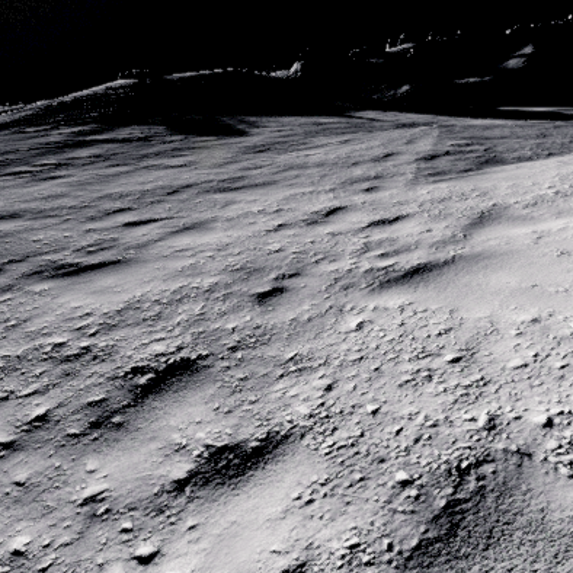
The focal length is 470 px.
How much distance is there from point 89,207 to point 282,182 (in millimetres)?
3779

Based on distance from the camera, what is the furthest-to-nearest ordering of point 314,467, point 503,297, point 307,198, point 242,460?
point 307,198 > point 503,297 > point 242,460 > point 314,467

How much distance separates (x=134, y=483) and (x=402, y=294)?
241cm

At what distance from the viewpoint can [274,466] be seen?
8.20 feet

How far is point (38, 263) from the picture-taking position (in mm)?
6231

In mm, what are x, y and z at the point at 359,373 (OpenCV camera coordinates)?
(468, 541, 3041)

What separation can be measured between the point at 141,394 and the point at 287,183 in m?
6.46

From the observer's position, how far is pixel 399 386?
2820mm

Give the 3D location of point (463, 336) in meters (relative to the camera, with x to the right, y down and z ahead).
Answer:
(1.16, 0.32, 3.11)

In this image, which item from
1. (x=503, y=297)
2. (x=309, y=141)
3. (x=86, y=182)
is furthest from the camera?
(x=309, y=141)

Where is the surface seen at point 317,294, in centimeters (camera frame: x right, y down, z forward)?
(28, 6, 429)

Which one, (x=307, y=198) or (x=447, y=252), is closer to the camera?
(x=447, y=252)

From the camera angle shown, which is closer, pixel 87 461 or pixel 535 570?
pixel 535 570

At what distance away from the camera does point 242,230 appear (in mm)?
6520

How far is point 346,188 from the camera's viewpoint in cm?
806

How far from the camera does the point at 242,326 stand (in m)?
3.94

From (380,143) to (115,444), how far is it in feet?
34.3

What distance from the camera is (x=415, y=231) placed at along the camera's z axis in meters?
5.37

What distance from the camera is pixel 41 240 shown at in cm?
713

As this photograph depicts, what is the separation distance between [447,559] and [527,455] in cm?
62

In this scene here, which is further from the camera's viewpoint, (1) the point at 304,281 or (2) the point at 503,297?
(1) the point at 304,281

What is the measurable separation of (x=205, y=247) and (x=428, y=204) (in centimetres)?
308

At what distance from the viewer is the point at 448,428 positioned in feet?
7.94
